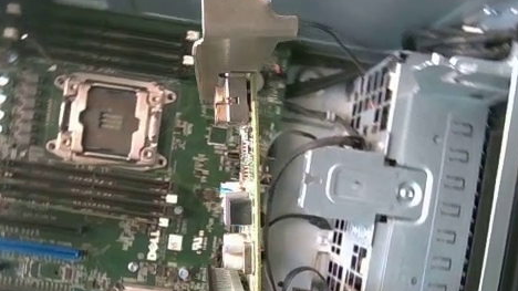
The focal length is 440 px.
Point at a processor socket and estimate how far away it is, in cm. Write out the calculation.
Position in the image: (110, 114)
Edge pixels: (60, 115), (158, 128)
Apparent size = sqrt((158 - 60)**2 + (128 - 115)**2) = 99 px
Physical size ~ 8.4 cm
Distance = focal length * physical size / apparent size = 440 * 8.4 / 99 = 37.3 cm
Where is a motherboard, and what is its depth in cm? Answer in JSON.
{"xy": [83, 175], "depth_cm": 37.0}
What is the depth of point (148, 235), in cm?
37.7
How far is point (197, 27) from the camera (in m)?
0.365
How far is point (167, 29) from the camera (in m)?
0.367
